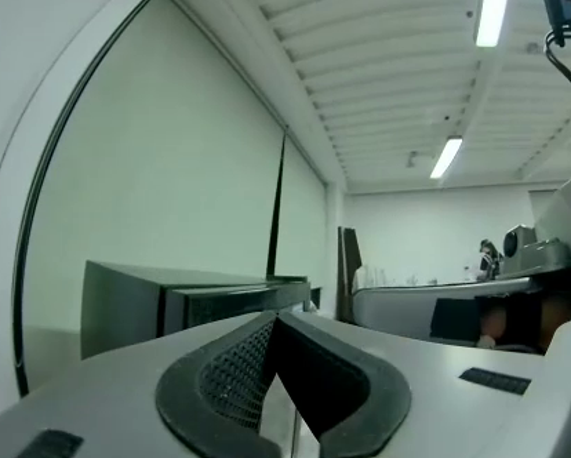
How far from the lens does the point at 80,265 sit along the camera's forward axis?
580mm

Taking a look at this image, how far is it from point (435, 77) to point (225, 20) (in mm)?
2151

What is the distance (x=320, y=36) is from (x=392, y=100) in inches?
47.15

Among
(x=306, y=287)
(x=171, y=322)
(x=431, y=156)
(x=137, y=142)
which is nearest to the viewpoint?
(x=171, y=322)

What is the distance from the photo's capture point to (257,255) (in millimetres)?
1787

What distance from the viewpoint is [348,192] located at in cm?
465.4

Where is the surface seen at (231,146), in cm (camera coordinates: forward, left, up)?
(145.5, 40.6, 61.7)

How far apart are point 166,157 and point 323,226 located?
3008 millimetres

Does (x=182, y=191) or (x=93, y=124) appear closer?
(x=93, y=124)

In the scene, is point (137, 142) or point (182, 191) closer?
point (137, 142)

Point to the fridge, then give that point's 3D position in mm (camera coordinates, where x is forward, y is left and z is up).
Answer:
[191, 300], at (216, 105, -82)

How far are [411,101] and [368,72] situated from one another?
72.7cm

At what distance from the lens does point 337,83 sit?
1.993m

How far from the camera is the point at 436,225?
154.22 inches

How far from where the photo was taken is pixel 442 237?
150.91 inches

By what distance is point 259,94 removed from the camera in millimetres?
1788

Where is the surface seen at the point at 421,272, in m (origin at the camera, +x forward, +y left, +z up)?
(3.867, -2.760, -0.912)

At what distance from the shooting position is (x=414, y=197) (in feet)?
13.737
